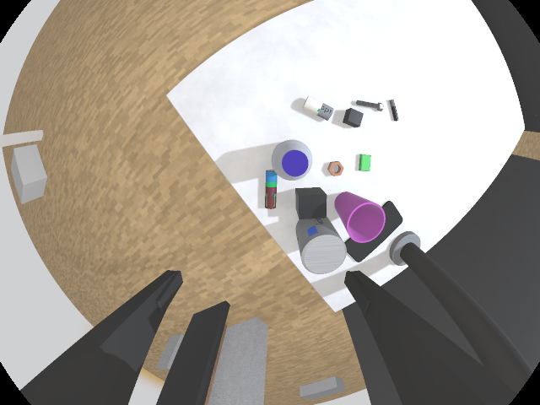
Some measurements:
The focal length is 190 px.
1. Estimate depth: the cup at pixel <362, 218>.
~331 mm
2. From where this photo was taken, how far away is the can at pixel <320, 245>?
~280 mm
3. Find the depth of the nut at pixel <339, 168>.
~347 mm
